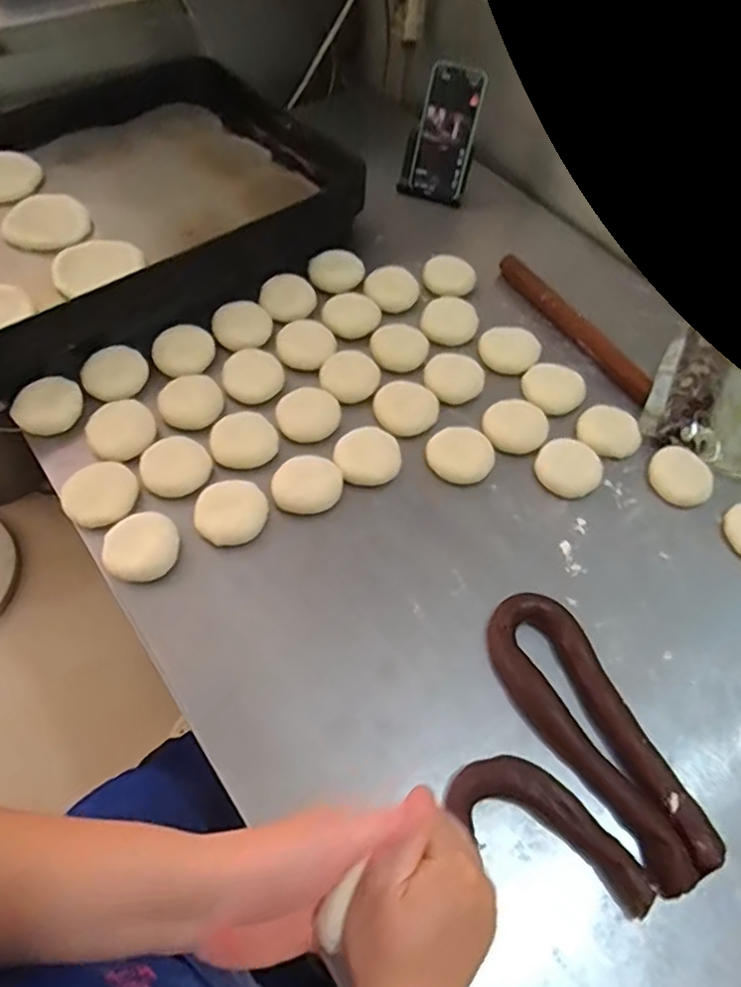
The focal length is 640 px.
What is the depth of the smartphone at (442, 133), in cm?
91.6
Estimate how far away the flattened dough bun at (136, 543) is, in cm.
59.4
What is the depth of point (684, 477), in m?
0.67
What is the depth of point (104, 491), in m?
0.61
